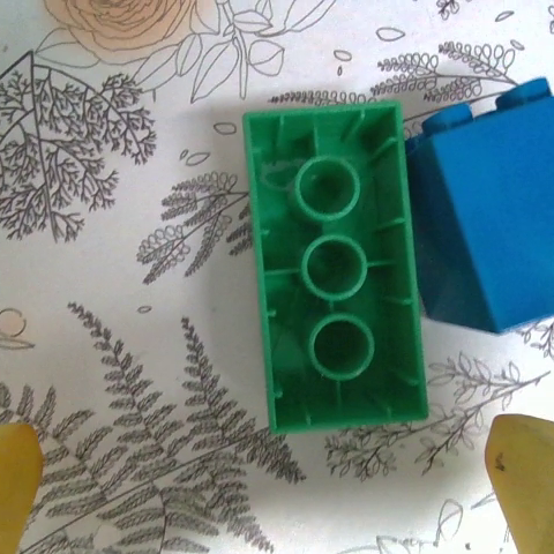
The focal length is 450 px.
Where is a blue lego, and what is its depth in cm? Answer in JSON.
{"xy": [516, 184], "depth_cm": 8.4}
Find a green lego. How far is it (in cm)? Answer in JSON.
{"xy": [346, 329], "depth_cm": 9.6}
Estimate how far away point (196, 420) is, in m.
0.111
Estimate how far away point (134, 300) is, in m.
0.111
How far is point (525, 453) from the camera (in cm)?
8.1
